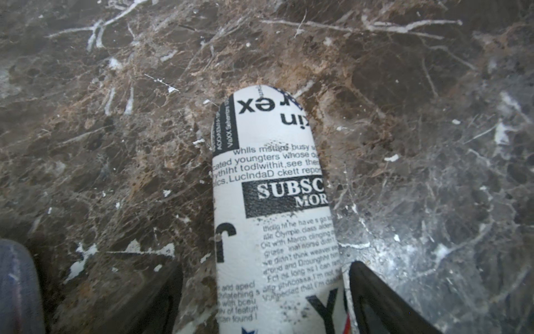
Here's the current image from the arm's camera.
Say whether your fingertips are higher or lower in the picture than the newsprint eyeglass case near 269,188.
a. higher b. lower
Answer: b
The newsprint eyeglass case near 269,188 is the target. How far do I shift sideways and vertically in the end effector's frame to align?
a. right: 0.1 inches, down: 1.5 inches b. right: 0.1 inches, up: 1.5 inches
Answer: b
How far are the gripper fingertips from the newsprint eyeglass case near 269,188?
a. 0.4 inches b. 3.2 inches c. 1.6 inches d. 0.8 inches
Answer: c
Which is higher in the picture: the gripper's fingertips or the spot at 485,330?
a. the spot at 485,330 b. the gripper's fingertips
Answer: b
